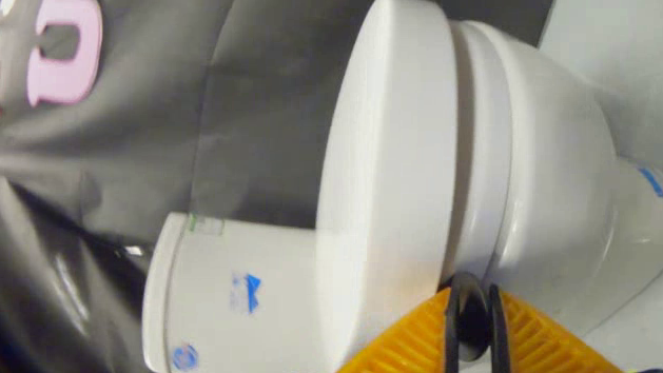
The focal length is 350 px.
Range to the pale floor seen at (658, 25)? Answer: approximately 33.4 centimeters
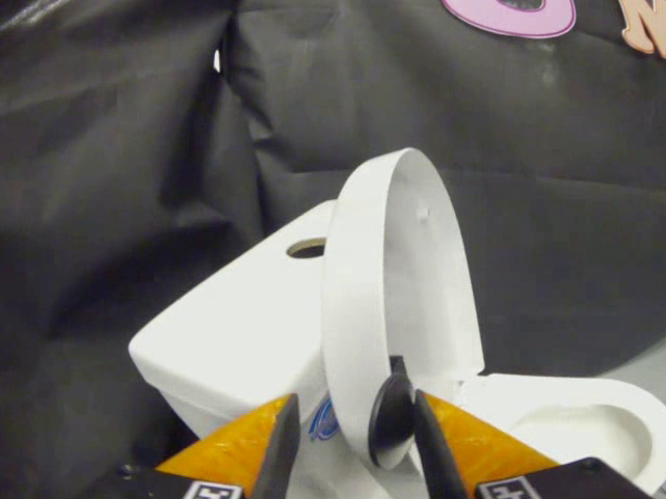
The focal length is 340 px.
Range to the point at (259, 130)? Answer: approximately 55.4 centimeters
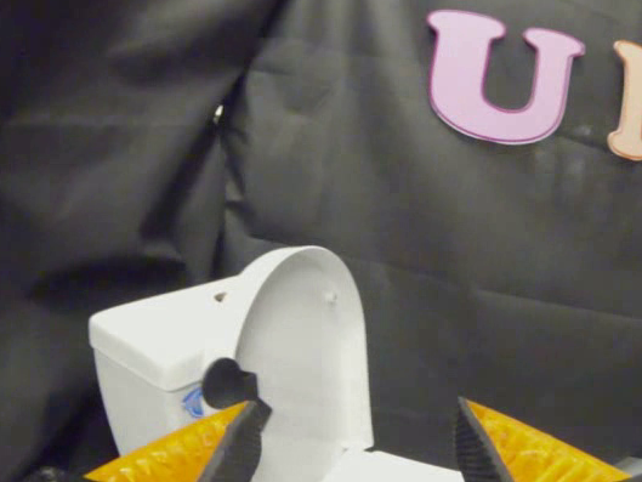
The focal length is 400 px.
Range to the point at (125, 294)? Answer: approximately 50.7 centimeters
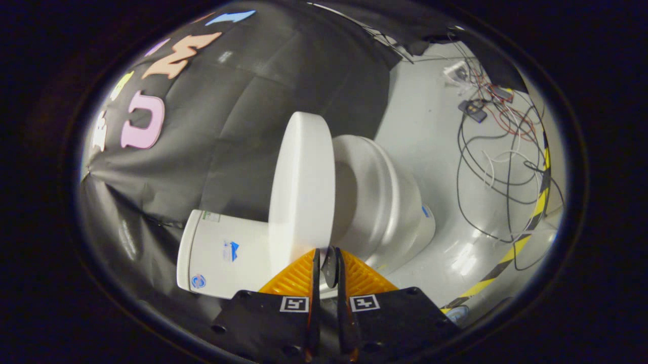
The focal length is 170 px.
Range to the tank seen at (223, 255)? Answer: approximately 38.4 centimeters
